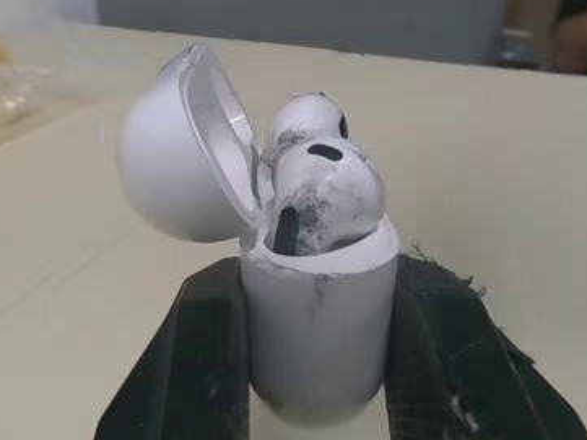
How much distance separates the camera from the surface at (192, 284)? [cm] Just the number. 8.0
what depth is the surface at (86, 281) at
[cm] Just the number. 30.0
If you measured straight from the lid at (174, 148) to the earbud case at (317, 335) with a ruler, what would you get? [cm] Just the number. 2.8
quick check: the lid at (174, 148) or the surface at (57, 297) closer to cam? lid at (174, 148)
